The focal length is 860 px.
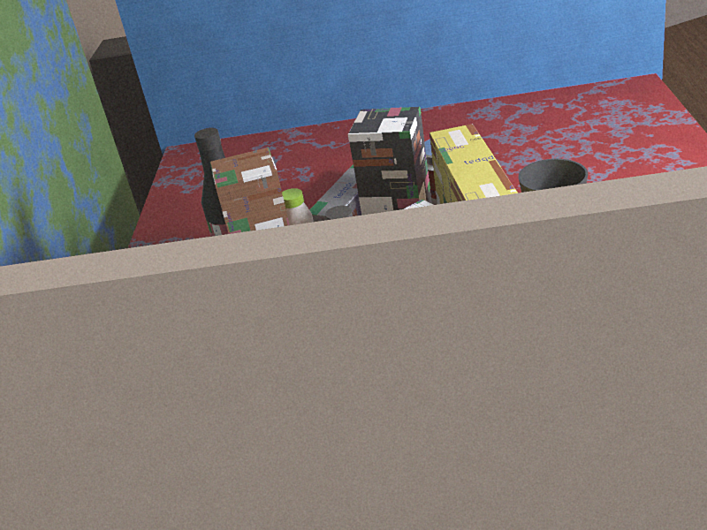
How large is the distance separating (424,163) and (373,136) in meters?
0.102

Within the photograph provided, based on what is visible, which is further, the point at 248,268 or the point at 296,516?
the point at 296,516

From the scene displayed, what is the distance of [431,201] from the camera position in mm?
1202

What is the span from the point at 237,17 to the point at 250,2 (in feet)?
0.118

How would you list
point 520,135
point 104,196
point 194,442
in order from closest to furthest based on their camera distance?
1. point 194,442
2. point 520,135
3. point 104,196

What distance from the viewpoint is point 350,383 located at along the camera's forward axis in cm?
32.3

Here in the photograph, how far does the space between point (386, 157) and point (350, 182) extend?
0.237 m

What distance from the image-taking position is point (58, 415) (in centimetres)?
33.0

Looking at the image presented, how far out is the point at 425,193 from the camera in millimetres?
1130

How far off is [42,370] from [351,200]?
95.6cm

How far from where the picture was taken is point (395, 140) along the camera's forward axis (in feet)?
3.441

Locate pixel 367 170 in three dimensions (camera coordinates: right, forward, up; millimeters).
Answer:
(17, 1083, 120)

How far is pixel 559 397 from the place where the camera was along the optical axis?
12.93 inches

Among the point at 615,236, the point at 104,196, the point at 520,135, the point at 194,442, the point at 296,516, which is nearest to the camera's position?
the point at 615,236

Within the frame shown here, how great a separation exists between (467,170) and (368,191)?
17.3 cm

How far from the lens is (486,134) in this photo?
1458mm

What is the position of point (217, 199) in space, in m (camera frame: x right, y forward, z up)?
(-0.172, 1.088, 0.084)

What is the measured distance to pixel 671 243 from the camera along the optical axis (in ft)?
0.952

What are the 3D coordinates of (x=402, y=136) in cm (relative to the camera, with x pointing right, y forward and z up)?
(6.0, 104.4, 15.7)

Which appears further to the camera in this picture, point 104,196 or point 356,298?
point 104,196

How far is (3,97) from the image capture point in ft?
3.927

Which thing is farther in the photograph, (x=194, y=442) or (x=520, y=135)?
(x=520, y=135)

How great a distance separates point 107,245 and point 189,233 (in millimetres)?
265
